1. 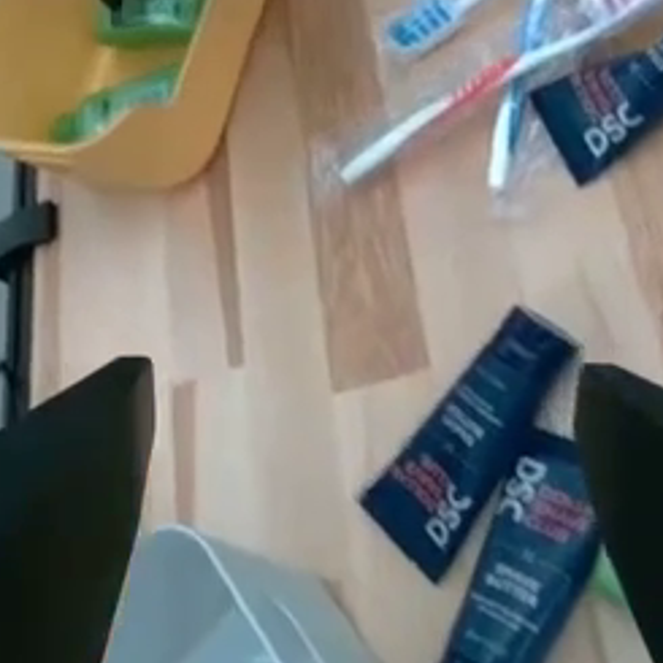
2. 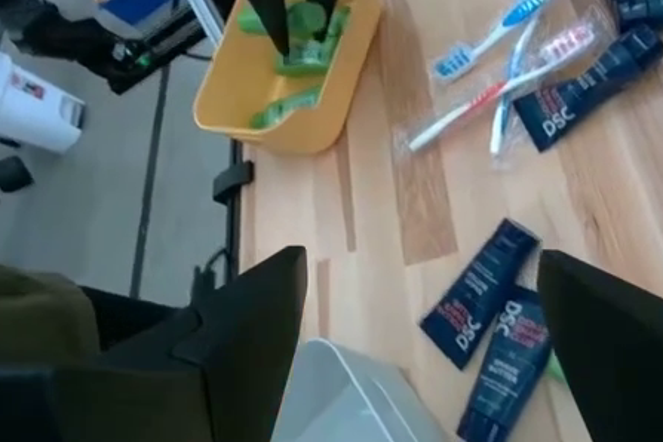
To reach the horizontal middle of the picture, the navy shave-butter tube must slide left.
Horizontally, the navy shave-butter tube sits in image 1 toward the right.
